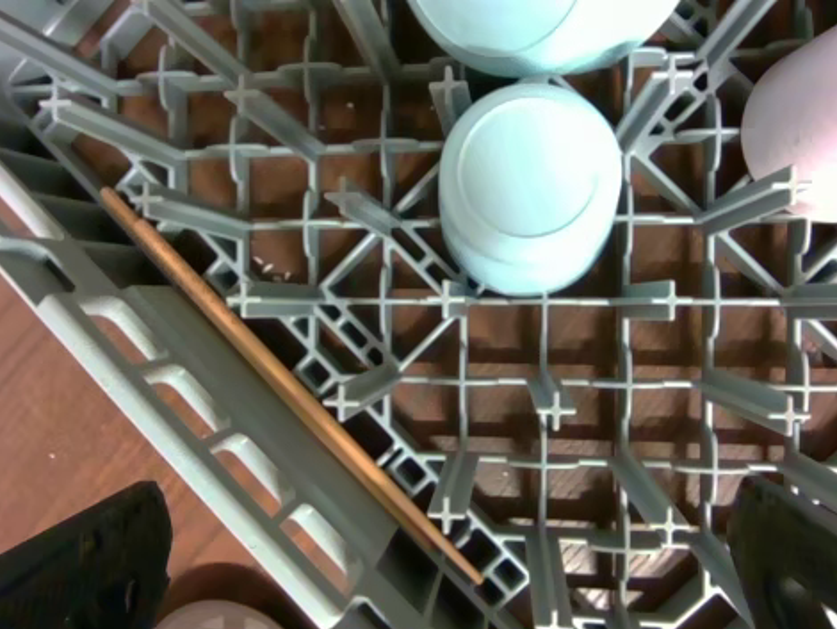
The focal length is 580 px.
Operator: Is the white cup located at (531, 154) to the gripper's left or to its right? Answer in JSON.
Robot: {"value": "right"}
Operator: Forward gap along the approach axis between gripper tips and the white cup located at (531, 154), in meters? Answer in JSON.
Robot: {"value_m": 0.111}
